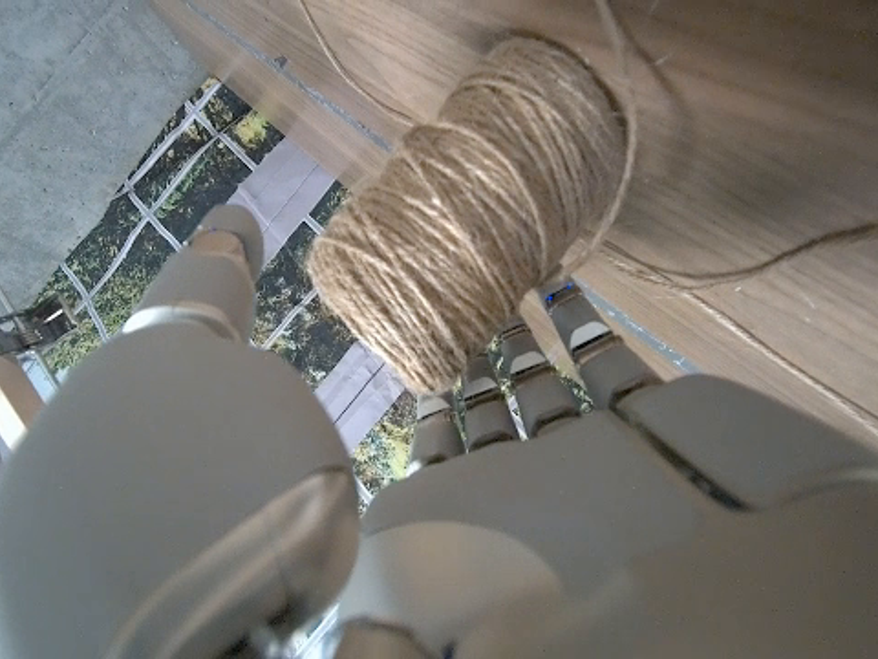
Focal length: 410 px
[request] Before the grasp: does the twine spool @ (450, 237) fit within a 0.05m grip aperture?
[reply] No
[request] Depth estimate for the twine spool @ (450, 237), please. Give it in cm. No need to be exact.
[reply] The twine spool @ (450, 237) has a depth from the camera of 12cm.
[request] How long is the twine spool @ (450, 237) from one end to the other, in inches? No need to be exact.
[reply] From one end to the other, the twine spool @ (450, 237) is roughly 4in.
